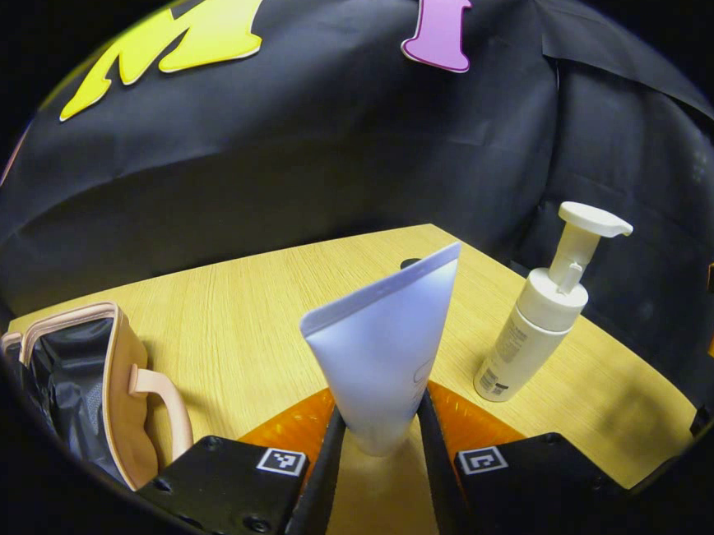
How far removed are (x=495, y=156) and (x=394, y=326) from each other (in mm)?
540

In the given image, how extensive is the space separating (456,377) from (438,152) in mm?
408

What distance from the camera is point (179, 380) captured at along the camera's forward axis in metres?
0.182

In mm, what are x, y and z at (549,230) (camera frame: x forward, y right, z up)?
(507, 466, 109)

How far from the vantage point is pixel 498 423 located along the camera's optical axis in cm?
7.8

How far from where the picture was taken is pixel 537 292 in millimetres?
120

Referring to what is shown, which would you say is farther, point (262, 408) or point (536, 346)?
point (262, 408)

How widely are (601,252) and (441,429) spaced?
76.6 cm

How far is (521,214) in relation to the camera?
559 millimetres

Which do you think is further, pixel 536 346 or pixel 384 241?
pixel 384 241

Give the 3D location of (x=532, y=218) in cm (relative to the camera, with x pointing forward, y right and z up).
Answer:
(56.6, 46.0, 15.5)

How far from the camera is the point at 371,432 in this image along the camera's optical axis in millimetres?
104

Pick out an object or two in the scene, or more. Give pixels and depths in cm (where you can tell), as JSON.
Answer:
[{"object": "suitcase", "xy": [85, 378]}, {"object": "table", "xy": [250, 304], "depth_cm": 28.3}, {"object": "white tube", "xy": [386, 353], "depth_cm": 7.4}]

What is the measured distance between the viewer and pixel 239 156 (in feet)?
0.923

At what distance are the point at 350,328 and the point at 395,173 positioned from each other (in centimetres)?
39.2

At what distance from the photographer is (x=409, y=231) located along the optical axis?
470 mm

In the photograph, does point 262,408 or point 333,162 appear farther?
point 333,162

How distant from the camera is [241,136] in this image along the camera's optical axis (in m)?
0.266
